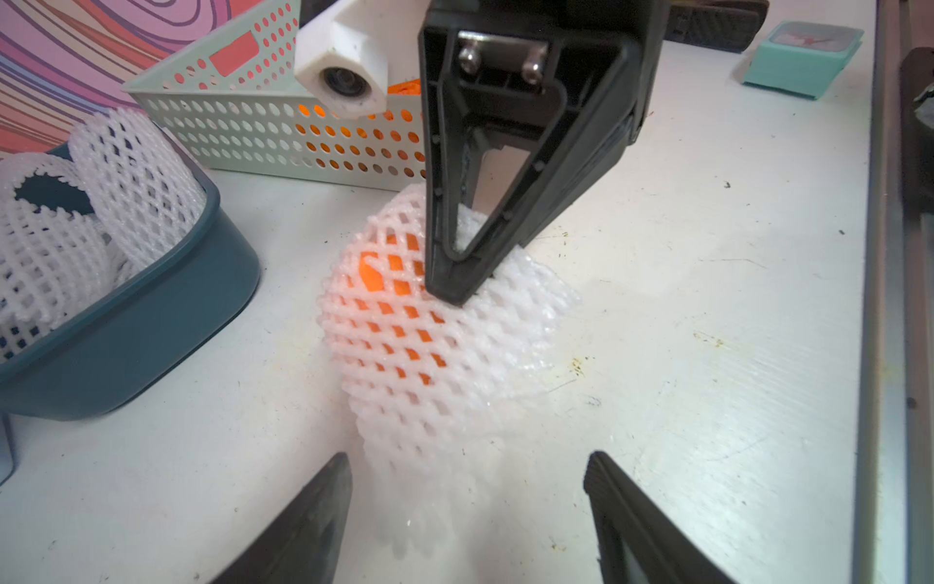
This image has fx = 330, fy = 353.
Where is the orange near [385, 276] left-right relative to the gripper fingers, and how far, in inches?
1.2 in left.
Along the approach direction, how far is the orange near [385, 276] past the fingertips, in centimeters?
4.5 cm.
